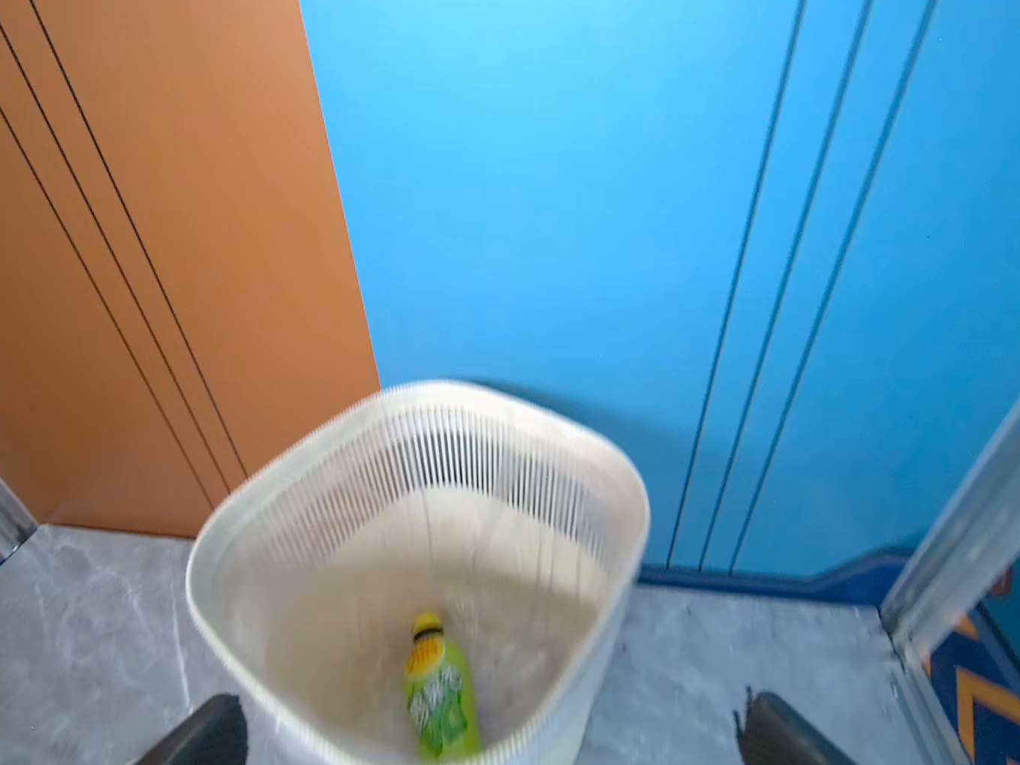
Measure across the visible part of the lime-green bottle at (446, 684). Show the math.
Actual span ≈ 6.2 cm
Endpoints: (405, 691), (471, 680)
Span in pixels = sqrt((471 - 405)^2 + (691 - 680)^2) = 67 px
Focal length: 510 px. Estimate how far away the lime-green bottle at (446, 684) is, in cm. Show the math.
Depth = focal length * actual span / span in pixels = 510 * 6.2 / 67 = 47.2 cm
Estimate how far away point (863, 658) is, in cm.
53.4
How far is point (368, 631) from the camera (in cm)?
49.1
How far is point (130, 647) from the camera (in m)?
0.591
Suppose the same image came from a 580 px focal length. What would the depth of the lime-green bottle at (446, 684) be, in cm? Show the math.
Depth = focal length * actual span / span in pixels = 580 * 6.2 / 67 = 53.7 cm
